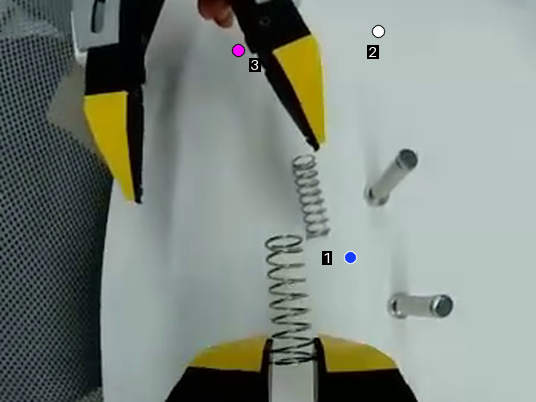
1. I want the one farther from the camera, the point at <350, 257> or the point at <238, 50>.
The point at <238, 50>
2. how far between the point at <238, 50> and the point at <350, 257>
190mm
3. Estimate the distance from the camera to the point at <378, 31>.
261mm
